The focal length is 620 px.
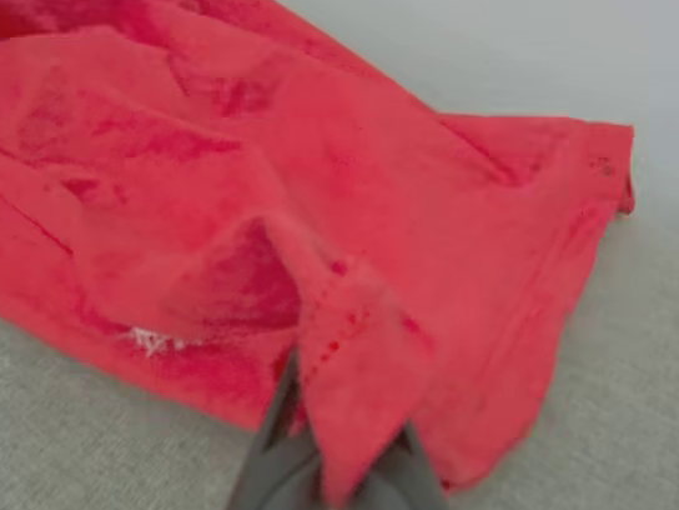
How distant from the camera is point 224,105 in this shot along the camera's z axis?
0.260 meters

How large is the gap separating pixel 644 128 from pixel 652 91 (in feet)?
0.082

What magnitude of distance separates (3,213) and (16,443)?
74 millimetres

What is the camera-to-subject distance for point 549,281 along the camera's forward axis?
230 millimetres

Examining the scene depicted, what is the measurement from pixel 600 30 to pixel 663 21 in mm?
33

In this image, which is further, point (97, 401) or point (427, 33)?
point (427, 33)

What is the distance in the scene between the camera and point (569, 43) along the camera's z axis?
384mm

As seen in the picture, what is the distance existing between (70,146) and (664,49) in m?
0.324

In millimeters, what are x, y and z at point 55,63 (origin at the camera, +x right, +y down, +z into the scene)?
(-108, -73, 236)

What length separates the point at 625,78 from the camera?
14.98 inches

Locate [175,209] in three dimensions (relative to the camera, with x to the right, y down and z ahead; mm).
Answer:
(-55, -15, 204)

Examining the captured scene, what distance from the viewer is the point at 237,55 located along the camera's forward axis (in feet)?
0.891

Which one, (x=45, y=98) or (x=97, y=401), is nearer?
(x=97, y=401)

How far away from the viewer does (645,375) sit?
0.220 meters

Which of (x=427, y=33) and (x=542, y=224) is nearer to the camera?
(x=542, y=224)

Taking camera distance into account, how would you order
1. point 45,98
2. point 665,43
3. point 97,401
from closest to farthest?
point 97,401
point 45,98
point 665,43

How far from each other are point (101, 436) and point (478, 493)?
0.114m

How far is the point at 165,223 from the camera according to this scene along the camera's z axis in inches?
7.89

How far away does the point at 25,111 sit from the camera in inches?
8.82

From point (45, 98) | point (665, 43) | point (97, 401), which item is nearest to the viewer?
point (97, 401)

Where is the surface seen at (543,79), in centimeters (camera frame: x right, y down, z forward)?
(13.0, -11.2, 40.5)

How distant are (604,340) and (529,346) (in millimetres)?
38

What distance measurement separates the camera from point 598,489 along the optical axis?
186 mm
